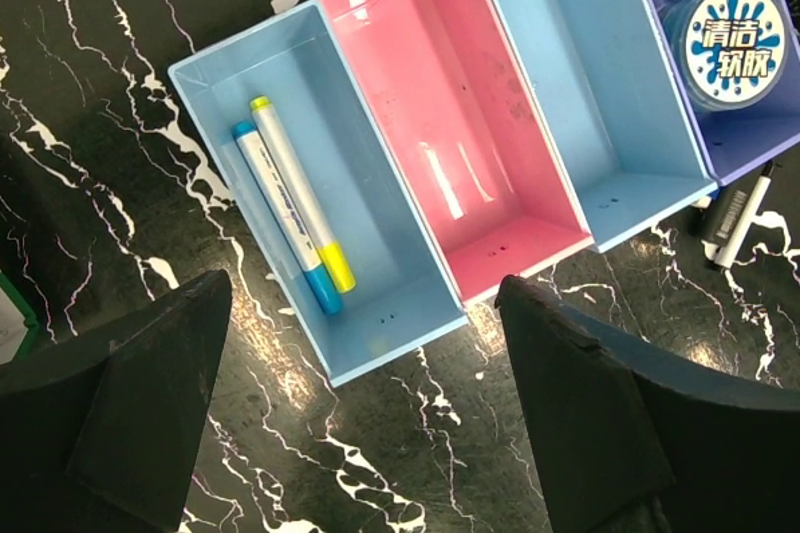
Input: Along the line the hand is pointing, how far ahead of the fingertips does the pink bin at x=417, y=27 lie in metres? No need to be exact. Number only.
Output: 0.20
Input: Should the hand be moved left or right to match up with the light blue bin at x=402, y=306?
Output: right
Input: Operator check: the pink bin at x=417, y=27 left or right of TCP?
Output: right
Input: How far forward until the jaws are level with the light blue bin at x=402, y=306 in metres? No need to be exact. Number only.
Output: 0.07
